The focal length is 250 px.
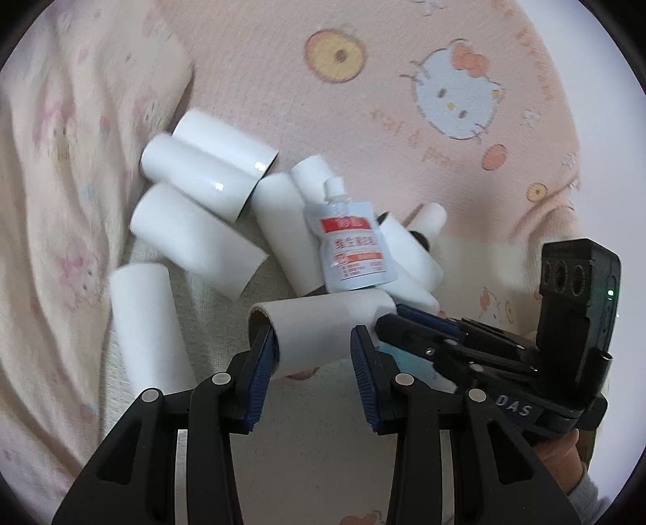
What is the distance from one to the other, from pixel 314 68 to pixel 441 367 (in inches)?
10.80

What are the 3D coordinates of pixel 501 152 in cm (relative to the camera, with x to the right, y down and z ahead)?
(34.3, -21.7, 33.1)

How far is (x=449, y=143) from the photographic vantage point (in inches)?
12.10

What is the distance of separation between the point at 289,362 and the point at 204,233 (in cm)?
9.9

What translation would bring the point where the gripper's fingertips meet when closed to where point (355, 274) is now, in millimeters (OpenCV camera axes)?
(28, -31, 54)

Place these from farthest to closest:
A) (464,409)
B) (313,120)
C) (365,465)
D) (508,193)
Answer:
(508,193) → (313,120) → (365,465) → (464,409)

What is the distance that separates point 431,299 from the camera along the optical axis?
237 mm

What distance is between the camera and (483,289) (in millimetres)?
392

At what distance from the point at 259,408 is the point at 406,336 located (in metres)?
0.092

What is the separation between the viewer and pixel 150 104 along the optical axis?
0.133m

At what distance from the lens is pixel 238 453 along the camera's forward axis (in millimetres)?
134

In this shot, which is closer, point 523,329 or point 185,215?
point 185,215

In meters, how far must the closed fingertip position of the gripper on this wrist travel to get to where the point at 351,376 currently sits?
0.099

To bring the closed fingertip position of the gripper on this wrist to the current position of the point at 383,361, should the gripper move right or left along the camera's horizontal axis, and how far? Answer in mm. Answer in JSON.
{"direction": "right", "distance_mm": 26}

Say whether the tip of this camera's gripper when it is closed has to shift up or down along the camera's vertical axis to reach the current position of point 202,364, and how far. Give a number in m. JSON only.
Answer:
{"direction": "down", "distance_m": 0.032}

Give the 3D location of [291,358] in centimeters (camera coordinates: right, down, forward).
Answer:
(-1.3, 4.4, 11.5)

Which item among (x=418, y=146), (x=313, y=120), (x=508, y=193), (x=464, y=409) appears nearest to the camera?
(x=464, y=409)

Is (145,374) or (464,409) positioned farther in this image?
(145,374)

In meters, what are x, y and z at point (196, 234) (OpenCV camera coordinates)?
(-0.080, -0.022, 0.148)

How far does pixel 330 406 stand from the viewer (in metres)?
0.183

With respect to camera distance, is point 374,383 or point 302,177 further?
point 302,177

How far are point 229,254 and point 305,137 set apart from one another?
0.163m

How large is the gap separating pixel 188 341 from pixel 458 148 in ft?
1.417

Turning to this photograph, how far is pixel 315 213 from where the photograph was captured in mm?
194

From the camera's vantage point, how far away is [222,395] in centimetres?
6.8

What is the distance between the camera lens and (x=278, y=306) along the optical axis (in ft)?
0.410

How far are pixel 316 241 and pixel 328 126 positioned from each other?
14.6 centimetres
